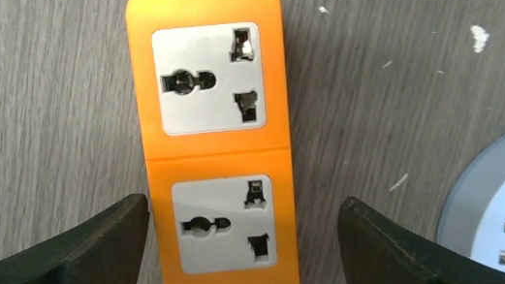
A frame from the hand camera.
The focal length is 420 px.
Q1. Tell me the sideways distance I'd have to cover to line up with the orange power strip near [205, 36]. (in centimeters)
A1. Probably 1.0 centimetres left.

Q2. What distance along the pointing axis separates the jaws from the orange power strip near [205, 36] in centimeters?
A2. Still 3.0 centimetres.

